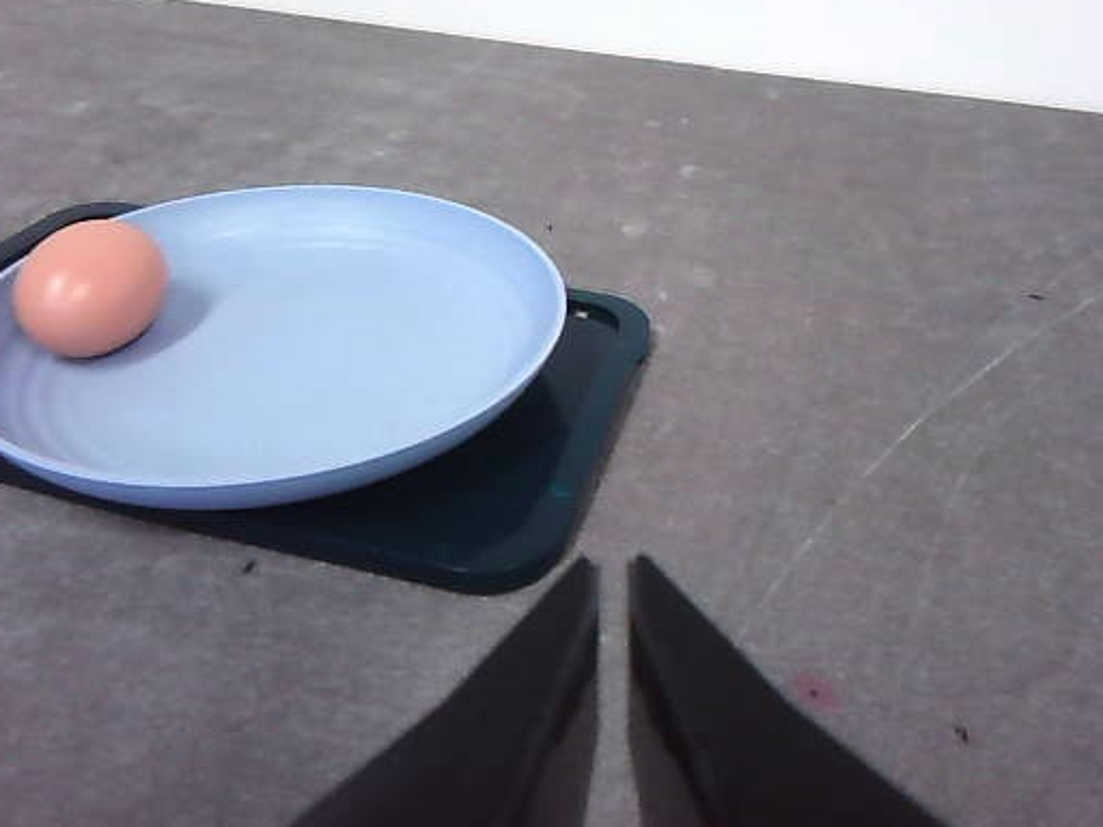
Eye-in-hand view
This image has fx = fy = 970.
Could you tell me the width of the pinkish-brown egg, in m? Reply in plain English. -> Maybe 0.052 metres.
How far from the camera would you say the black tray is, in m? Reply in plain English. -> 0.293 metres, roughly.
